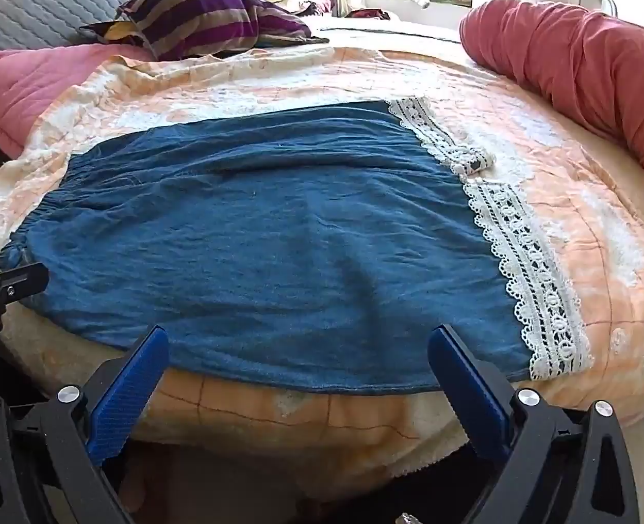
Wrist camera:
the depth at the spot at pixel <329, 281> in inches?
Estimated at 7.9 inches.

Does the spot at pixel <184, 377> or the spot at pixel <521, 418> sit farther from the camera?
The farther one is the spot at pixel <184, 377>.

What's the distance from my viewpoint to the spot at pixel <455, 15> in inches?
About 79.9 inches from the camera.

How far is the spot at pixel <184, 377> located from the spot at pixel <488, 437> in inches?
~6.8 inches

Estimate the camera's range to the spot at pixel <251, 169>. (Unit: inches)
11.6 inches from the camera.

